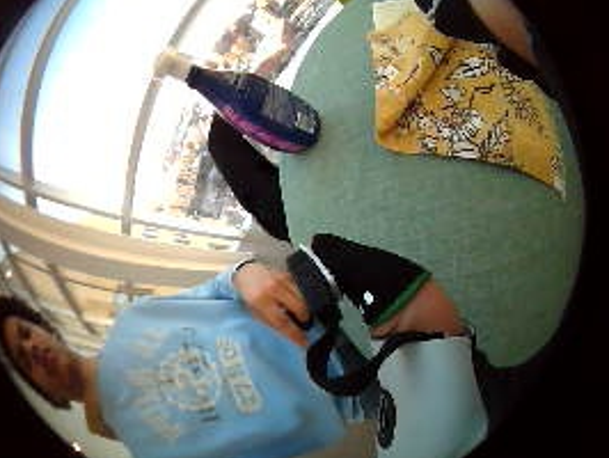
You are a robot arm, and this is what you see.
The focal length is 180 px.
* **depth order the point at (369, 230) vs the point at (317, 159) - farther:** the point at (317, 159)
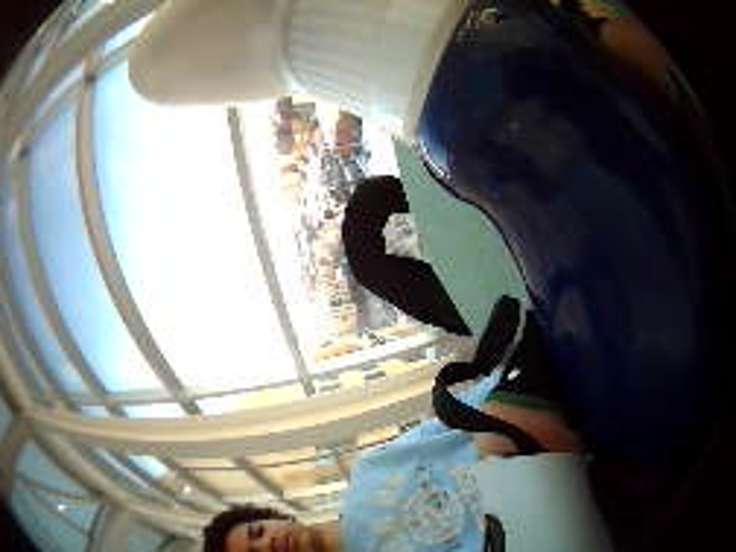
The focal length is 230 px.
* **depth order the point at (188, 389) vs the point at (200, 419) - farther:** the point at (188, 389)
